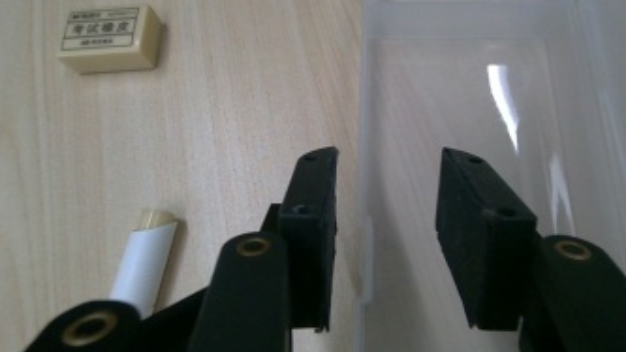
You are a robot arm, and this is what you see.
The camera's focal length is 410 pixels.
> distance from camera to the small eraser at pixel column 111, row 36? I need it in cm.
15.1 centimetres
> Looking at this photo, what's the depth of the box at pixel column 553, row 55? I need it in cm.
15.2 centimetres
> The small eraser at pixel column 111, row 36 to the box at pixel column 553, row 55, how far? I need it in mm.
165 millimetres
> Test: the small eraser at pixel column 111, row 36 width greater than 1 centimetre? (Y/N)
Y
